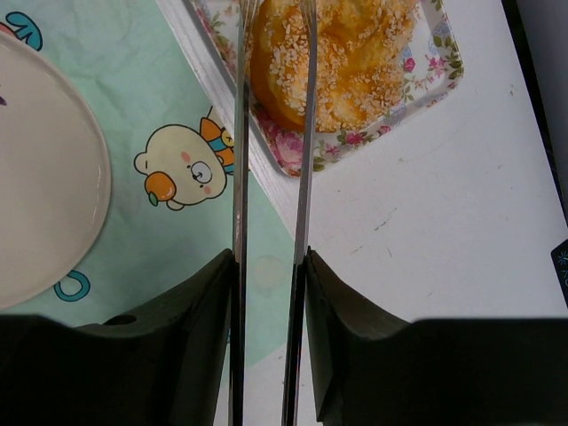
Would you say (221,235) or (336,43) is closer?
(336,43)

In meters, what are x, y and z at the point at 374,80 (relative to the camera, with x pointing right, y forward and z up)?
(0.064, 0.247, 0.098)

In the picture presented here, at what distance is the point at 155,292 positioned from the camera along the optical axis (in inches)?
11.86

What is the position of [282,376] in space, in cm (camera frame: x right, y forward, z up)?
(-0.2, 35.0, -16.0)

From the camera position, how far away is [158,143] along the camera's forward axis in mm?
284

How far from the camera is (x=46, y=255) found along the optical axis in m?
0.267

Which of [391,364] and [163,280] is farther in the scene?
[163,280]

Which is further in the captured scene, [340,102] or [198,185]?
[198,185]

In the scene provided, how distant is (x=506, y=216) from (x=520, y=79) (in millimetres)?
154

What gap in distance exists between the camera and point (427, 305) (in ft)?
1.284

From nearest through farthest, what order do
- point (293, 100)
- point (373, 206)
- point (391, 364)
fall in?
1. point (391, 364)
2. point (293, 100)
3. point (373, 206)

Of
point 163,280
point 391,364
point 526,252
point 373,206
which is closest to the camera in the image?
point 391,364

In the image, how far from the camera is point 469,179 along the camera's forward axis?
1.252ft

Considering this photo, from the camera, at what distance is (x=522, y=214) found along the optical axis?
1.349ft

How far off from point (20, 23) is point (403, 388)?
32.8cm

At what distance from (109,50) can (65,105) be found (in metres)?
0.054

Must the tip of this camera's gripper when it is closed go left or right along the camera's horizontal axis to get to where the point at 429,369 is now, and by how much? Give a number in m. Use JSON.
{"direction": "right", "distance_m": 0.020}

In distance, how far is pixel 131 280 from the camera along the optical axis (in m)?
0.294

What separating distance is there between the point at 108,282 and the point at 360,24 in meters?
0.280

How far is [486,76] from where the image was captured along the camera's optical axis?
0.367 metres

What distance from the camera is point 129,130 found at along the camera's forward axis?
0.276 meters

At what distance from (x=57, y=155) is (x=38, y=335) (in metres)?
0.276

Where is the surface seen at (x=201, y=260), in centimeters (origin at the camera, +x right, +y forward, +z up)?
(-7.3, 30.9, -3.7)

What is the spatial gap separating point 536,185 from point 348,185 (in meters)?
0.249

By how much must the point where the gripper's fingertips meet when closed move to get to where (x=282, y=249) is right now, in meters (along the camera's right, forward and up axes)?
(0.005, 0.181, -0.013)

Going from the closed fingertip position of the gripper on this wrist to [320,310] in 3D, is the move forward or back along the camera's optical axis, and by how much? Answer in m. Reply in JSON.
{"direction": "back", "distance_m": 0.059}

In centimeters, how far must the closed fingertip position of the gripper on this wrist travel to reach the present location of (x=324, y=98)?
13.3
